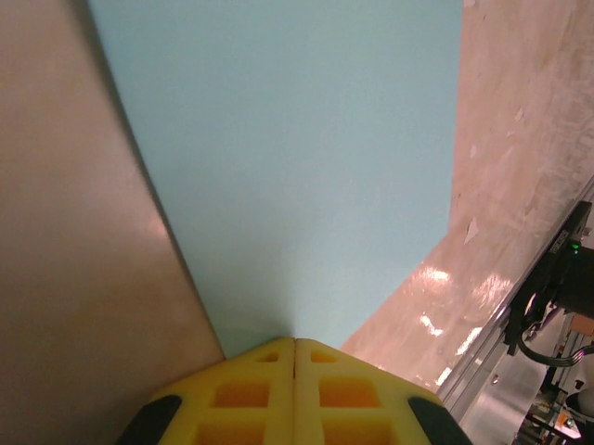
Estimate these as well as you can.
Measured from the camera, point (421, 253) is 13.4 centimetres away.
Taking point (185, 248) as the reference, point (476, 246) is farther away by 11.5 centimetres.
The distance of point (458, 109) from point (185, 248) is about 10.3 centimetres.
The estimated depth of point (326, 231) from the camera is 9.0 centimetres.
